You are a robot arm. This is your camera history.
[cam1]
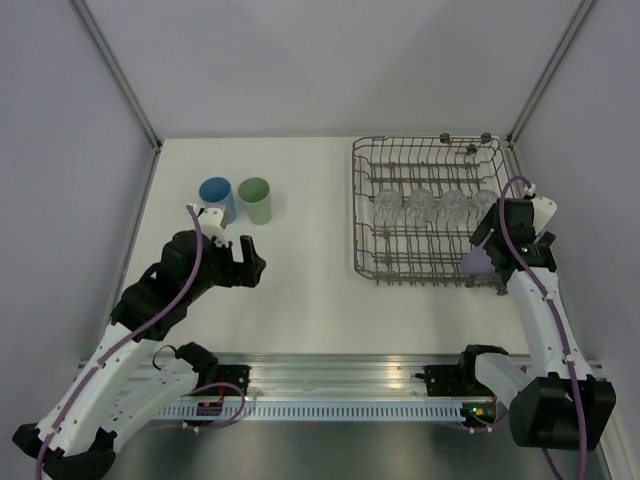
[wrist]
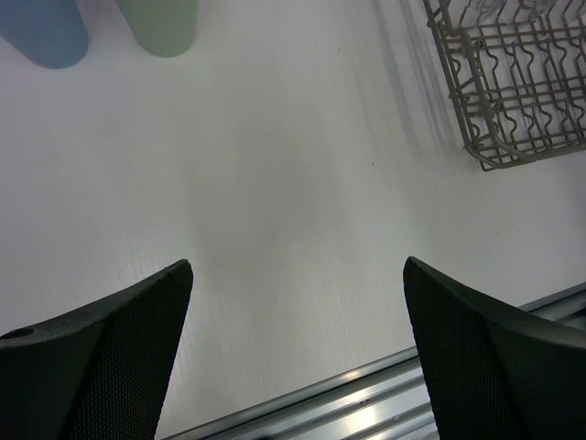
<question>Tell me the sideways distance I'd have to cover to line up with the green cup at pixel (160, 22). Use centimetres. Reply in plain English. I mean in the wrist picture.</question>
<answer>The lateral shift required before the jaws line up with the green cup at pixel (160, 22) is 11.5 centimetres to the left.</answer>
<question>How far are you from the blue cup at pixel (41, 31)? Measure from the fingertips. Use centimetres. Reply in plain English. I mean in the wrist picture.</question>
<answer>Distance from the claw tips to the blue cup at pixel (41, 31) is estimated at 29.4 centimetres.</answer>
